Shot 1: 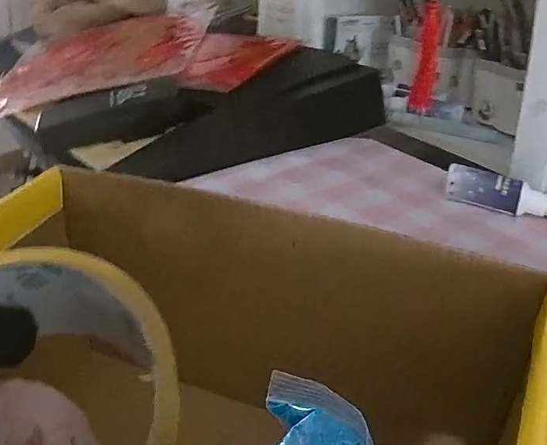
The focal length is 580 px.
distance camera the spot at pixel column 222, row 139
approx. 59.0cm
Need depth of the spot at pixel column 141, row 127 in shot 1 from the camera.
approx. 59.9cm
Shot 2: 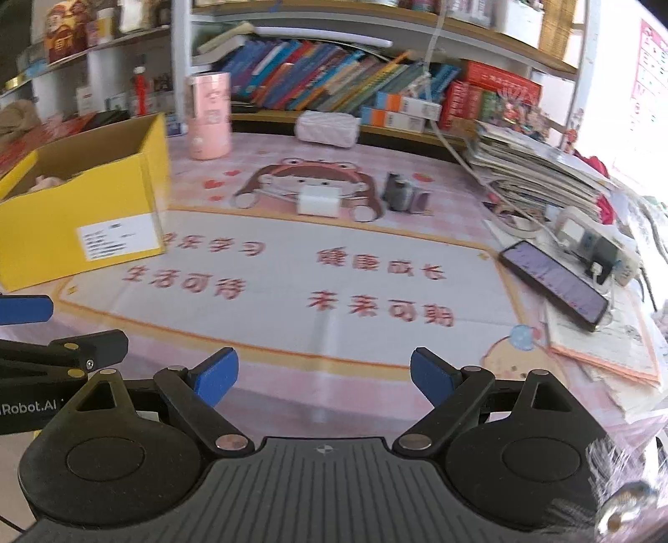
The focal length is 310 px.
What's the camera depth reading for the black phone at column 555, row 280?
approx. 30.3cm
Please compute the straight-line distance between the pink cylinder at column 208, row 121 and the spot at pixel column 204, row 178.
approx. 11.6cm
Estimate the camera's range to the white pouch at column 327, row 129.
approx. 56.7cm
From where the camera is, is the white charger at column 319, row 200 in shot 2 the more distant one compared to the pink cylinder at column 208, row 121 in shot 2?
no
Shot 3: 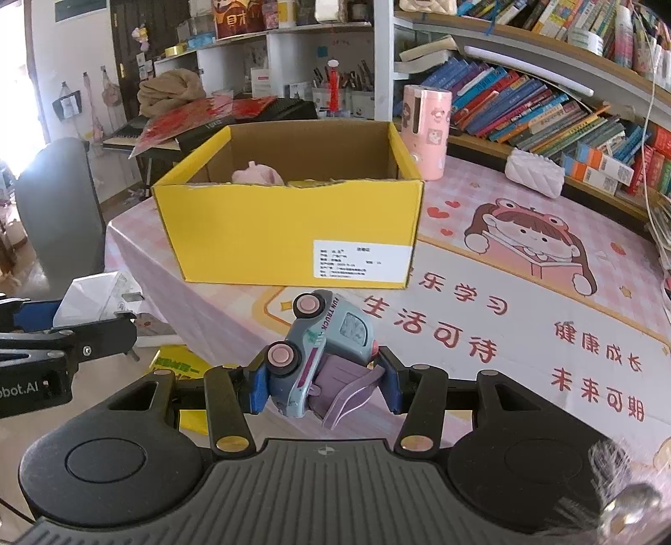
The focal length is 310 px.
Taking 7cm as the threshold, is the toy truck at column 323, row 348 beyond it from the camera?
yes
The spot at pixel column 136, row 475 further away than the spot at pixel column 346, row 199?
no
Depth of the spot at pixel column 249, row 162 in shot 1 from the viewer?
approx. 60.3cm
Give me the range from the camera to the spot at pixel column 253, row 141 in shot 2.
approx. 60.9cm
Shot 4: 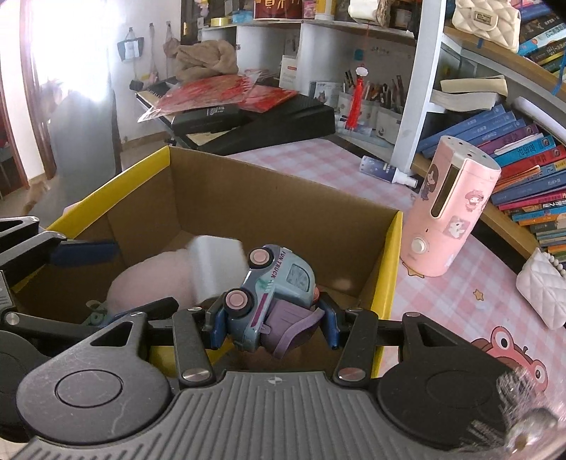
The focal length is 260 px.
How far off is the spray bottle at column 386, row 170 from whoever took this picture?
approx. 45.2cm
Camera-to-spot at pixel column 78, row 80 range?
approx. 150.1cm
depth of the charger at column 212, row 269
approx. 18.2cm
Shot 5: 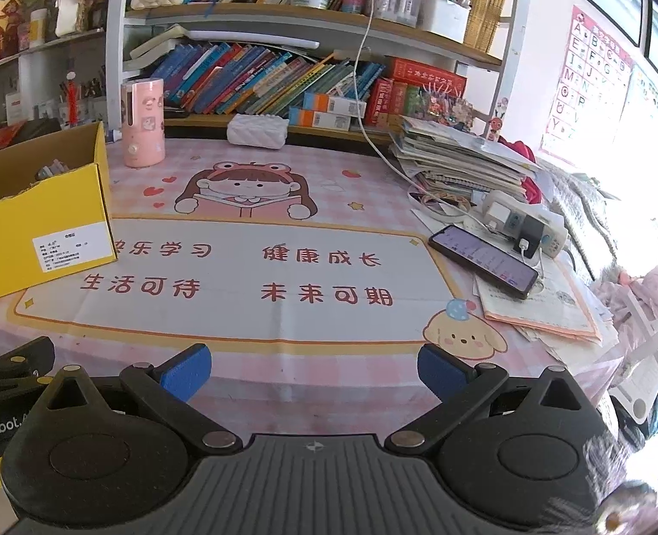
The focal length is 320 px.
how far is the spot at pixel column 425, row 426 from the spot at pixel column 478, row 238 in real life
approx. 44.0cm
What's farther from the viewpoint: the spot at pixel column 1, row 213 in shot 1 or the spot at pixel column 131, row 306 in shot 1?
the spot at pixel column 1, row 213 in shot 1
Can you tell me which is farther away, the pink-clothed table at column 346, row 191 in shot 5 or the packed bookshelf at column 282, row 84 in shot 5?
the packed bookshelf
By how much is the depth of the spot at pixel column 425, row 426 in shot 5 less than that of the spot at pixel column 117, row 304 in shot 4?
10.6cm
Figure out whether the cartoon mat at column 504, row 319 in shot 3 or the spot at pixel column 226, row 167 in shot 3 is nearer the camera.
the cartoon mat at column 504, row 319 in shot 3
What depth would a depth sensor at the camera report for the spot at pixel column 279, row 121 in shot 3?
approx. 39.4cm
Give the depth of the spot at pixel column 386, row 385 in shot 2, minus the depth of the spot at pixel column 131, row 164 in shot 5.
-26.6cm
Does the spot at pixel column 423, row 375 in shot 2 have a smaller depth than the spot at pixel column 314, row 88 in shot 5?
yes
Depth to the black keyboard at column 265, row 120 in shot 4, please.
approx. 55.3cm
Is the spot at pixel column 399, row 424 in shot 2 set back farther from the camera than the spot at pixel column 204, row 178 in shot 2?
no
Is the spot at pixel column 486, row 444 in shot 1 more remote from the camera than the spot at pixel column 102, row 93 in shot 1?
no
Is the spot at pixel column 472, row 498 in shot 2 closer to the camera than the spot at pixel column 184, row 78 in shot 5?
yes
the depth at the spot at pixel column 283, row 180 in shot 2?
approx. 46.1cm
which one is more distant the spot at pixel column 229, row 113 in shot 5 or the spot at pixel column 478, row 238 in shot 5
the spot at pixel column 229, row 113 in shot 5
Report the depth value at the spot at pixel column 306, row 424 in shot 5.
approx. 21.8cm
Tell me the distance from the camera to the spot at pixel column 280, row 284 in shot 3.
approx. 31.1cm
